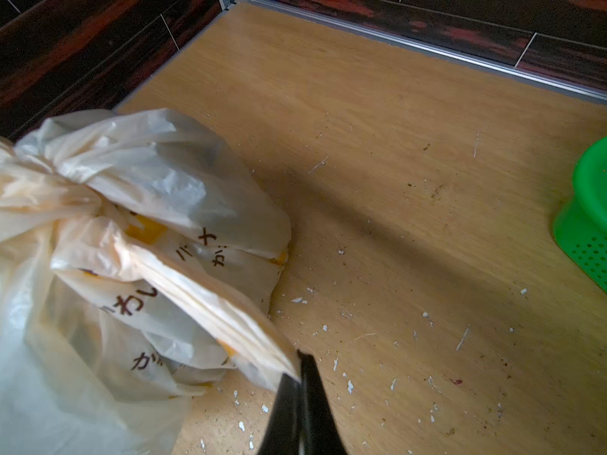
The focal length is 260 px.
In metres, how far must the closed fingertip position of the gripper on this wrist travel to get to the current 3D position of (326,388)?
0.217

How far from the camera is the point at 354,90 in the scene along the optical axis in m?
0.452

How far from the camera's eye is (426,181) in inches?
14.31

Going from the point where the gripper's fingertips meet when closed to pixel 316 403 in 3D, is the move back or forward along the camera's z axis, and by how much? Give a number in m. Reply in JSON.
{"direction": "back", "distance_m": 0.019}

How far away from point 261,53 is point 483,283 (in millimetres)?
548

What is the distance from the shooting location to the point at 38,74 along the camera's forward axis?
46.3 centimetres

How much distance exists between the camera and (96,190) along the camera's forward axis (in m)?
0.123

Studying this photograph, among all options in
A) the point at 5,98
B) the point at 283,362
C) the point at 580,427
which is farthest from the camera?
the point at 5,98

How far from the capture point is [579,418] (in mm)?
249

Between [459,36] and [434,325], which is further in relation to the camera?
[459,36]

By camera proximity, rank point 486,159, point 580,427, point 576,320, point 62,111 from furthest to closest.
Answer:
1. point 62,111
2. point 486,159
3. point 576,320
4. point 580,427

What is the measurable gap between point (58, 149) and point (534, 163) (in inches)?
19.61

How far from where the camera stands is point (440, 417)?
0.852 ft

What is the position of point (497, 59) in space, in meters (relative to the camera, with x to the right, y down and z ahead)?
(0.335, -0.272, 0.452)

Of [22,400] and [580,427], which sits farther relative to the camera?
[580,427]

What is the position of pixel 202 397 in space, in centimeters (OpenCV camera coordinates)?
(-11.5, 17.9, 28.4)

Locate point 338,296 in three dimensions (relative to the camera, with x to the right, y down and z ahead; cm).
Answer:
(4.3, 7.9, 31.5)

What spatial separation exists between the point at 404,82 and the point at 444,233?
10.46 inches

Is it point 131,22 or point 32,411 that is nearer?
point 32,411

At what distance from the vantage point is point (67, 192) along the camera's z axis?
4.47 inches

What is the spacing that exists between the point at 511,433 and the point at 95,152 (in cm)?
39.2

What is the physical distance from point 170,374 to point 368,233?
0.855 feet

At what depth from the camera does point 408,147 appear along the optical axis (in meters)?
0.390

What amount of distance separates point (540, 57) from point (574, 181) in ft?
0.959

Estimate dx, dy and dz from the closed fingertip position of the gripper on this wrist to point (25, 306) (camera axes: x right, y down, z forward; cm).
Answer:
(-12.1, -1.9, 1.0)

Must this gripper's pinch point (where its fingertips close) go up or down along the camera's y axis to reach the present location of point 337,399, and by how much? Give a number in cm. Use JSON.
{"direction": "down", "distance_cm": 12.0}

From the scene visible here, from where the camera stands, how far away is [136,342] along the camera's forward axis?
14.6 cm
